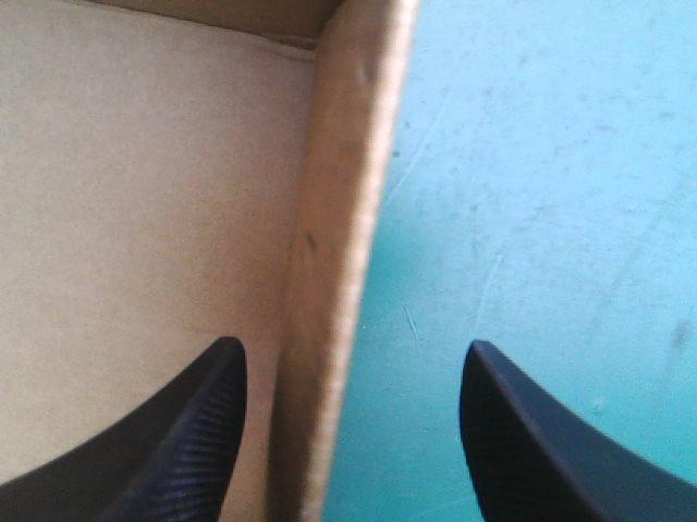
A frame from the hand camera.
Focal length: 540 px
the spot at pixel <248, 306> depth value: 6.7 in.
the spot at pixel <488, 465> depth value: 4.0 in.
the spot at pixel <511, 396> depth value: 3.7 in.
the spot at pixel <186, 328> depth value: 6.7 in.
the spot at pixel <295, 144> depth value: 6.4 in.
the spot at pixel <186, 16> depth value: 5.9 in.
